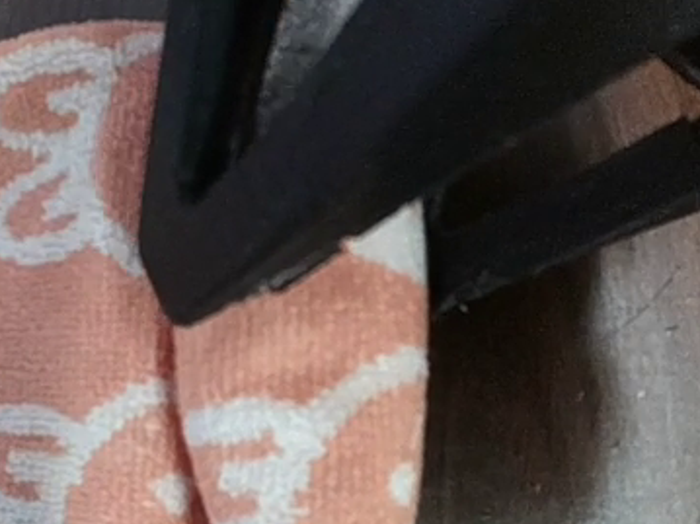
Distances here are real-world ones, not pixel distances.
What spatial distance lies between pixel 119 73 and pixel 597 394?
103mm

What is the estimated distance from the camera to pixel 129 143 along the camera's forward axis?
9.7cm

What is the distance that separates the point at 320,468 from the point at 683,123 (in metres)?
0.064

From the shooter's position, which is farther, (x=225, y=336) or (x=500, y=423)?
(x=500, y=423)

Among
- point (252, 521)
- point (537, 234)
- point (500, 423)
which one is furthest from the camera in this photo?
point (500, 423)

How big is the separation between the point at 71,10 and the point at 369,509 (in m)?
0.124

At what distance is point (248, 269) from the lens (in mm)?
63

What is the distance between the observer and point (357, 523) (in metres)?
0.073

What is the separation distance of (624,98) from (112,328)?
120 mm

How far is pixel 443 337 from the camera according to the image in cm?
11.8

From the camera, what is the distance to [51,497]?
0.082 meters

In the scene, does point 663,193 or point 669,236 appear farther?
point 669,236

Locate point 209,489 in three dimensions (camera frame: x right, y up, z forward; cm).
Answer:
(-1.7, -2.8, 7.5)

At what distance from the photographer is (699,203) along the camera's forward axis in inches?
3.13

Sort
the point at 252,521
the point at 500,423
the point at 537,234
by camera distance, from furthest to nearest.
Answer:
the point at 500,423, the point at 537,234, the point at 252,521

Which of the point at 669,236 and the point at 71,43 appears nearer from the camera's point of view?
the point at 71,43

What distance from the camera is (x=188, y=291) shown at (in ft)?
0.228

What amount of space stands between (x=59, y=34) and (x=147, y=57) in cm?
1.9

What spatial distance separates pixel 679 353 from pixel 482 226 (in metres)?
0.058

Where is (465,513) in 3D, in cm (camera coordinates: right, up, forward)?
(2.1, -4.4, 10.8)

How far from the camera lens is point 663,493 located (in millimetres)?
112

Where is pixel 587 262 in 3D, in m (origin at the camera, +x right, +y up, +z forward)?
(0.048, 0.000, 0.126)

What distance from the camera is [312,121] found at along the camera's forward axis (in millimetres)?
51
